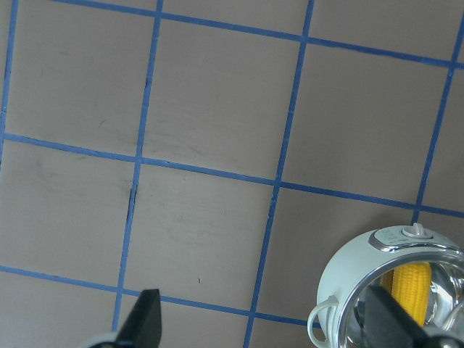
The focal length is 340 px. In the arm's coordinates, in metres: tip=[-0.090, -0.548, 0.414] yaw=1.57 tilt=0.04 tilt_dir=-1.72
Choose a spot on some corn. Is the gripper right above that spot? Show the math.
Corn: pixel (413, 277)
Spot straight below the gripper: (250, 184)
Gap right in the image ~ 0.234 m
Gap up in the image ~ -0.126 m
Image right, in the arm's axes = (cos(yaw), sin(yaw)) = (cos(1.57), sin(1.57)) = (0.001, 1.000)
Image up, in the arm's axes = (-sin(yaw), cos(yaw)) = (-1.000, 0.001)
Move = gap right * image right + gap up * image up = 0.234 * (0.001, 1.000) + (-0.126) * (-1.000, 0.001) = (0.126, 0.234) m
Target = tip + move = (-0.090, -0.548) + (0.126, 0.234) = (0.036, -0.314) m
Length of the move = sqrt(0.126**2 + 0.234**2) = 0.266 m
Lined up (within 0.02 m)? 0.266 >= 0.02, so no
